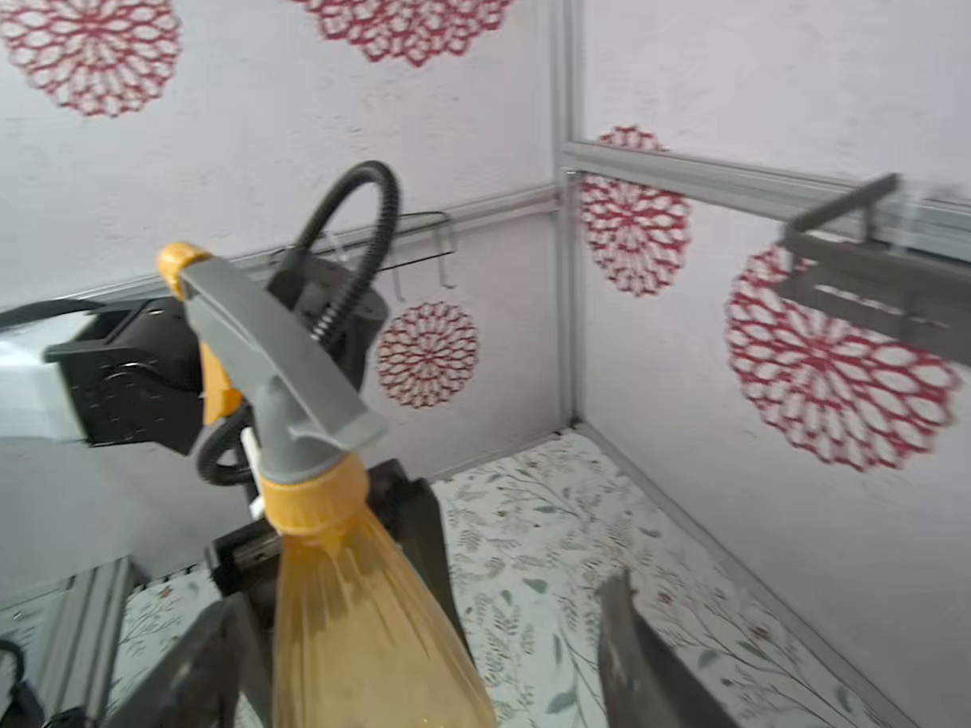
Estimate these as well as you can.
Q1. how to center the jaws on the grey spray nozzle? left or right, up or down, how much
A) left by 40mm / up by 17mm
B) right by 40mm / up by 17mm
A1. A)

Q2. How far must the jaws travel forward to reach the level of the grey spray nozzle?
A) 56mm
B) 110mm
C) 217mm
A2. A)

